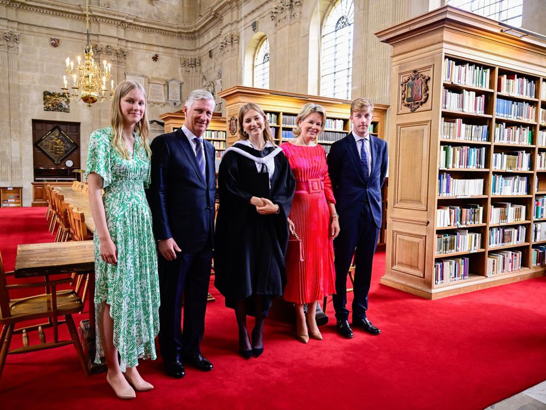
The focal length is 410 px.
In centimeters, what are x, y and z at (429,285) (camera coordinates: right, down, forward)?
(163, 85, 430)

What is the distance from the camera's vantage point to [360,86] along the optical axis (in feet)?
32.4

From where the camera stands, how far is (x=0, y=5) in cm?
1443

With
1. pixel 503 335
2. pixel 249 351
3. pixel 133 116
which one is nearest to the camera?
pixel 133 116

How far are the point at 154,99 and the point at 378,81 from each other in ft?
36.8

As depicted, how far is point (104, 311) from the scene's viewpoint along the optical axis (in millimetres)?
2247

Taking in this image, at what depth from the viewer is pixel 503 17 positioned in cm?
732

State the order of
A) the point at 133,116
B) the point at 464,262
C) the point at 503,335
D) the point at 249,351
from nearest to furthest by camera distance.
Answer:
1. the point at 133,116
2. the point at 249,351
3. the point at 503,335
4. the point at 464,262

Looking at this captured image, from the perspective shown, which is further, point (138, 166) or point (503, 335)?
point (503, 335)

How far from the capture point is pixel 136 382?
2.36 meters

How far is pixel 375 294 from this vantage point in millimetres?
4399

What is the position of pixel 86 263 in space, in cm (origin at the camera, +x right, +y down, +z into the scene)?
(-110, 35, 239)

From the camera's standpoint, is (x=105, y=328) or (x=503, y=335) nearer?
(x=105, y=328)

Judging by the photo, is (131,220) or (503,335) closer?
(131,220)

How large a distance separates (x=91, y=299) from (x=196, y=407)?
95 centimetres

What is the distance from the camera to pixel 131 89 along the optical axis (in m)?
2.18

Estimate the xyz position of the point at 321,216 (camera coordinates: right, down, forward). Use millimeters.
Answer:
(365, 88, 3082)

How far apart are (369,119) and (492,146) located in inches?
87.9

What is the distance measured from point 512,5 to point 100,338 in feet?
27.1

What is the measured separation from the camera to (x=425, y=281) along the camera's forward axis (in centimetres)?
434

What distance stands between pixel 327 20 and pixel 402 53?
793 centimetres

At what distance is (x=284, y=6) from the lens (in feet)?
40.4

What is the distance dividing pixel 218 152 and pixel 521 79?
26.8ft
